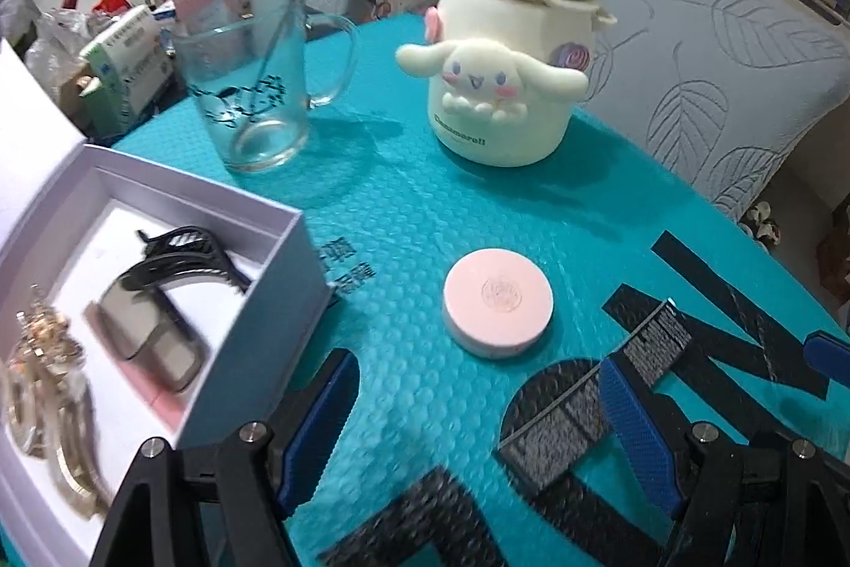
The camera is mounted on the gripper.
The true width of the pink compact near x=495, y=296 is 49 mm.
